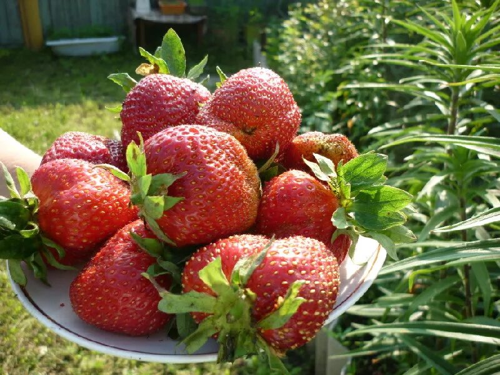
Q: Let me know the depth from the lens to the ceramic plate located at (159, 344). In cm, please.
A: 38.5 cm
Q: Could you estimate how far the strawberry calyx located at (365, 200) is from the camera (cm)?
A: 40.6 cm
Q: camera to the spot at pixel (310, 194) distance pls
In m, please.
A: 0.405 m
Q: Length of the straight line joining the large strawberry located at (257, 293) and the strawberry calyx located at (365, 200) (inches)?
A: 3.2 in
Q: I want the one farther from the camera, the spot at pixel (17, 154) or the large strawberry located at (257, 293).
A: The spot at pixel (17, 154)
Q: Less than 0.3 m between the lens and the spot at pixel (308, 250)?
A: No
